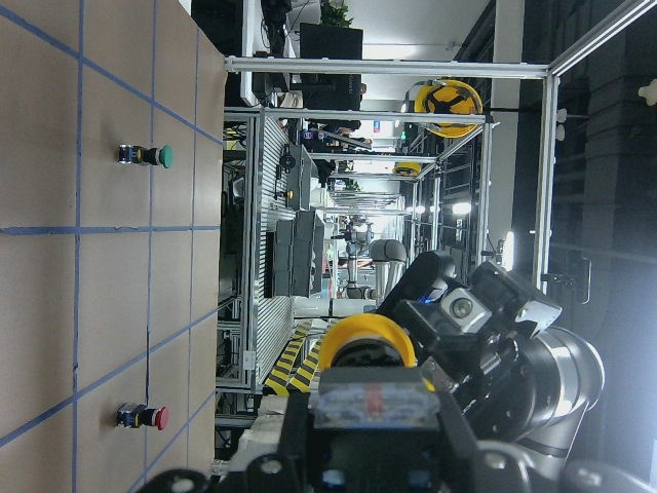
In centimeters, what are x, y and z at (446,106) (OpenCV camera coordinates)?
(52.5, -67.2, 231.0)

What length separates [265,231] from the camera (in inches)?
85.02

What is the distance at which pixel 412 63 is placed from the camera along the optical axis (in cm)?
141.3

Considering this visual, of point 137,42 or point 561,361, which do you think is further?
point 137,42

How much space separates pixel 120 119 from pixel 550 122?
1092mm

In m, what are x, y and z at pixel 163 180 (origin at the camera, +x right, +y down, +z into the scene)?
(-0.346, -0.132, 0.961)

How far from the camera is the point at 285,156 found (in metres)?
2.569

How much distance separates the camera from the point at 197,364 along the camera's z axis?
122.1 centimetres

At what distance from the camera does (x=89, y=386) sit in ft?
2.342

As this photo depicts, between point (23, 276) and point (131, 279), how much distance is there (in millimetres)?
280

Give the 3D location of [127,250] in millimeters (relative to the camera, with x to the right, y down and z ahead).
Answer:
(-357, 7, 819)

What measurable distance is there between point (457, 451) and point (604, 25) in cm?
122.6

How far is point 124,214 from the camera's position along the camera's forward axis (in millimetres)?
806

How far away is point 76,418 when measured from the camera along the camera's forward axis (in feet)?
2.237

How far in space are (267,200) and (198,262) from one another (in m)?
1.026

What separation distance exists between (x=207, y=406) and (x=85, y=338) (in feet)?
2.303

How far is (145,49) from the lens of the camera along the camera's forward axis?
0.854 m

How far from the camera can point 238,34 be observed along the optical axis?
80.06 inches

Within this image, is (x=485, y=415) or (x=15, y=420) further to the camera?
(x=15, y=420)

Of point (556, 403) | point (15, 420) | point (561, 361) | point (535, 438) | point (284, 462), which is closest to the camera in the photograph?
point (284, 462)

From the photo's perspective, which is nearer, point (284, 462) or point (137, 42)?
point (284, 462)

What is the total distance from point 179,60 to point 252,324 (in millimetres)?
1232

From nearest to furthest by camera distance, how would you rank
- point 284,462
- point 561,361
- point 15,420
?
point 284,462 < point 561,361 < point 15,420
